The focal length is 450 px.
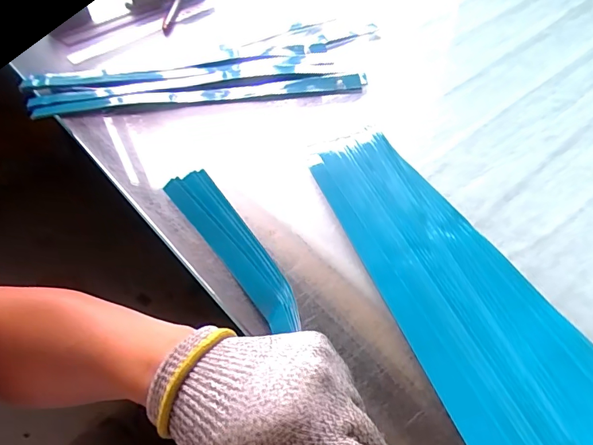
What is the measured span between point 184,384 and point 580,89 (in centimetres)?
54.6

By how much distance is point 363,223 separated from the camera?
405 mm

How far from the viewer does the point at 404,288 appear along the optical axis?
355 mm

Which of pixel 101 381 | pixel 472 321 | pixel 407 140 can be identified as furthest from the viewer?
pixel 407 140

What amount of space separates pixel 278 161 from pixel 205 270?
26.0 cm

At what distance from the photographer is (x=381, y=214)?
1.330 ft

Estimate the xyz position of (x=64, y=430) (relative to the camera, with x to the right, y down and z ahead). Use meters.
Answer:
(-0.267, 0.240, 0.515)

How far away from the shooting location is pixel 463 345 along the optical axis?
320 millimetres

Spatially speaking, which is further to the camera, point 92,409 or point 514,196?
point 92,409

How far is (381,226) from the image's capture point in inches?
15.65

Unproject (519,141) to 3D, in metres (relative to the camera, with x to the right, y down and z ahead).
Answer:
(0.234, -0.085, 0.470)

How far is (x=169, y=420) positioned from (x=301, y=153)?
43.1 cm

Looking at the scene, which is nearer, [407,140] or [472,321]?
[472,321]

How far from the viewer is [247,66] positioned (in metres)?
0.593

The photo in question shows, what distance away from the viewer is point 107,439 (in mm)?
524

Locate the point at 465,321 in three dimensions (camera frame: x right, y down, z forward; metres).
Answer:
(0.126, 0.073, 0.331)

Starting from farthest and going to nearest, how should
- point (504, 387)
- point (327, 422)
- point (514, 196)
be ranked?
point (514, 196)
point (504, 387)
point (327, 422)

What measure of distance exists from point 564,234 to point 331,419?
11.92 inches

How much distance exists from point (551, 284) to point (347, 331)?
6.86 inches

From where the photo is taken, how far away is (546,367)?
0.307 meters

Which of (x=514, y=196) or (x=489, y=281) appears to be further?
(x=514, y=196)

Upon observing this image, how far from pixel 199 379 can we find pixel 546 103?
1.593 ft

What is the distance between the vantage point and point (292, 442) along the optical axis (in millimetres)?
188
